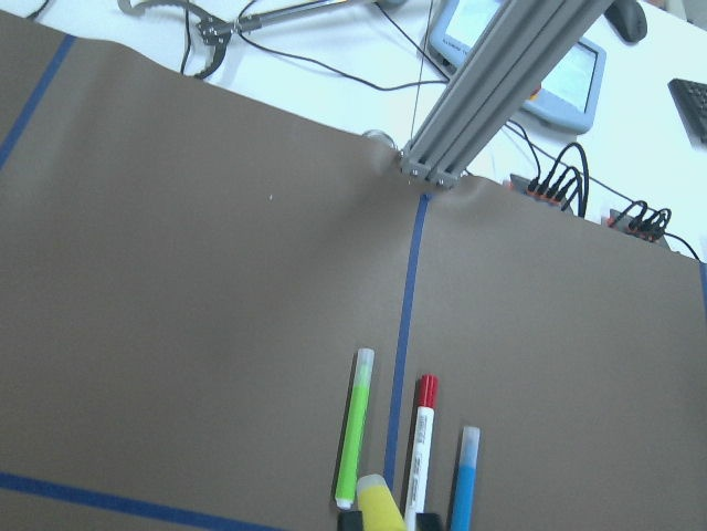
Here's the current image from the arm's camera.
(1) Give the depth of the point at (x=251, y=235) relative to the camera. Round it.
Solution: Approx. 0.51 m.
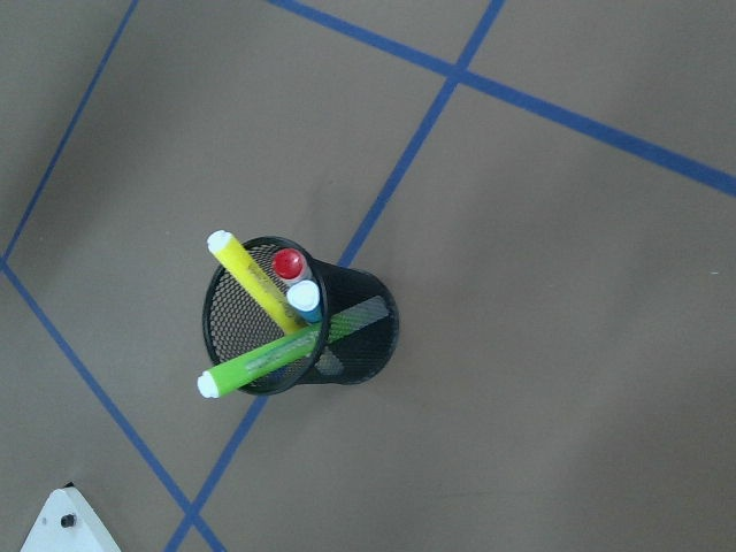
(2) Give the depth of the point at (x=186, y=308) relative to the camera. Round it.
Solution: Approx. 0.47 m.
